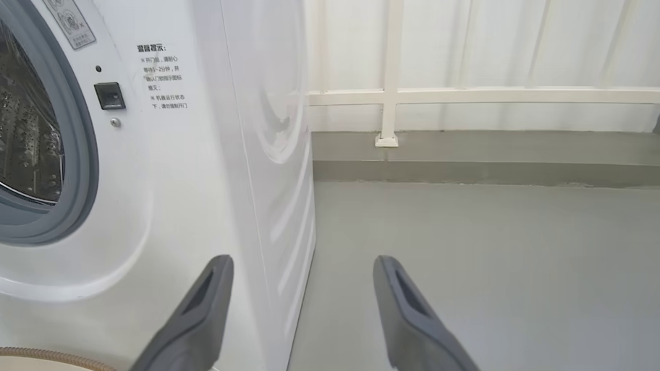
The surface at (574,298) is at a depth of 0.690 meters.
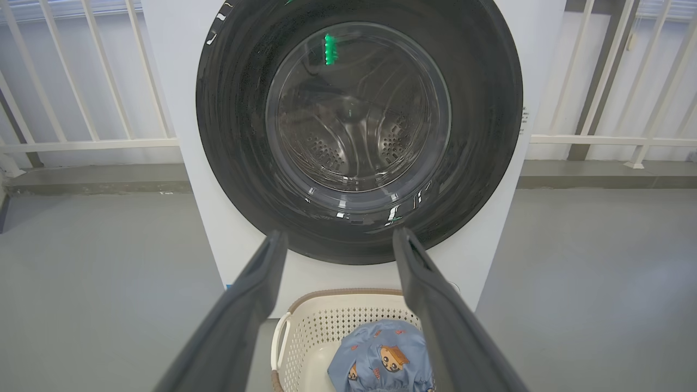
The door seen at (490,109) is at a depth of 0.387 meters.
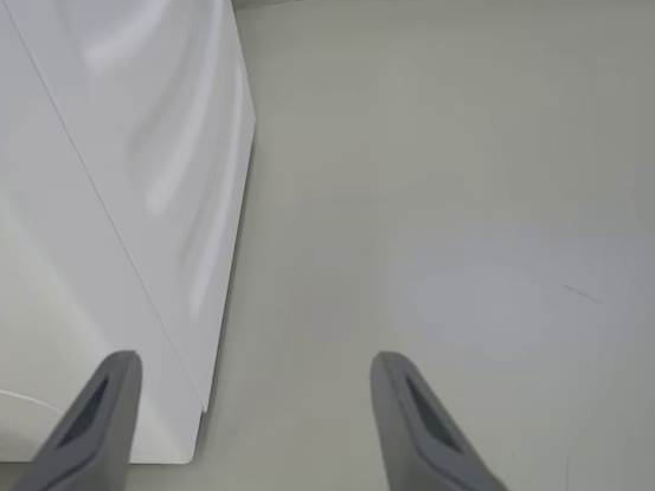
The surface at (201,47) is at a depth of 0.455 meters.
